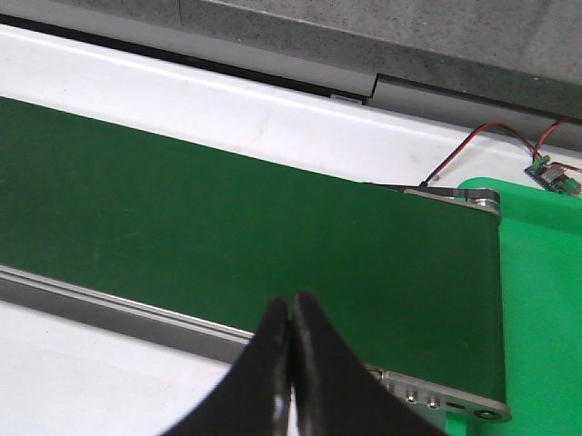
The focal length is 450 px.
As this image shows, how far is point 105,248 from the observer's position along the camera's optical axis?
1.020 feet

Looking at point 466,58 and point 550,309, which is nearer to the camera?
point 550,309

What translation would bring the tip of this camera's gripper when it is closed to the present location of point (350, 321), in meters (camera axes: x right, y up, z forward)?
(0.038, -0.043, 0.178)

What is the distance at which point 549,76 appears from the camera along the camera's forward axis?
0.438 metres

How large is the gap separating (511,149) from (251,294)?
0.363m

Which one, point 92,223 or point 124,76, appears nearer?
point 92,223

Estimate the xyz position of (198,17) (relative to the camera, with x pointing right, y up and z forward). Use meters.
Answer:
(-0.096, 0.204, 0.483)

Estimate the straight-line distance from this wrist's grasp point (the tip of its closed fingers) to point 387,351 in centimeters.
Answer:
18.7

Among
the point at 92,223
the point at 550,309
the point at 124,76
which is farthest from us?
the point at 124,76

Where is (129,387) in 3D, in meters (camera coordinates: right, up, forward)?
(-0.112, -0.128, 0.320)

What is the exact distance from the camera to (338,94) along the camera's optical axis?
54.0cm

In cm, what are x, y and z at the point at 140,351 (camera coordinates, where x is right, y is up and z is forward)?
(-11.0, -10.7, 33.6)

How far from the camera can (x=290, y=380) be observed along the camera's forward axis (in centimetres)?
8.9

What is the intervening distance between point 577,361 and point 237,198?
11.68 inches

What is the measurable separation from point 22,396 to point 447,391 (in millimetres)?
281

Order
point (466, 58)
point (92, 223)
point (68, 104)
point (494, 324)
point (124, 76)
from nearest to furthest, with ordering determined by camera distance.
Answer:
point (494, 324)
point (92, 223)
point (466, 58)
point (68, 104)
point (124, 76)

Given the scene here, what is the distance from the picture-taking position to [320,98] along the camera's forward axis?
0.530 meters

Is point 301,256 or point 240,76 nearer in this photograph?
point 301,256

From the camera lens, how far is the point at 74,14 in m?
0.504

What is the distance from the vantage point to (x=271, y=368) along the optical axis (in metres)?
0.078

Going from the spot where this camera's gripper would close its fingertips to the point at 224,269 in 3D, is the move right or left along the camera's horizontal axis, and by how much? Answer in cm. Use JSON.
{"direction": "left", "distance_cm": 4.7}

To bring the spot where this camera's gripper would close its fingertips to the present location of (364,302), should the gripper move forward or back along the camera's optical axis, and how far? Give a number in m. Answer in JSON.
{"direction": "forward", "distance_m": 0.187}

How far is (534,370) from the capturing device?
0.348m

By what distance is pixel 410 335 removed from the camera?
291 millimetres

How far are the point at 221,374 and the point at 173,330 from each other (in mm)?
58

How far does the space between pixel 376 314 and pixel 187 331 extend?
4.92 inches

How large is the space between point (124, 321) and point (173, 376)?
5.5 cm
